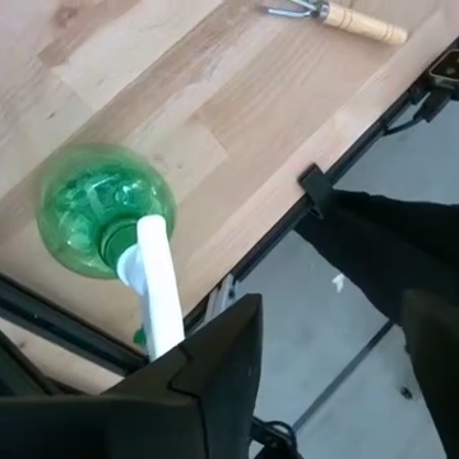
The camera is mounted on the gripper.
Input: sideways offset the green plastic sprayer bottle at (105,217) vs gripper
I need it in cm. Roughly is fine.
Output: left 12 cm
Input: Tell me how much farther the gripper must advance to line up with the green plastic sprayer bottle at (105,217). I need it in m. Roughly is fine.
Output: 0.14 m
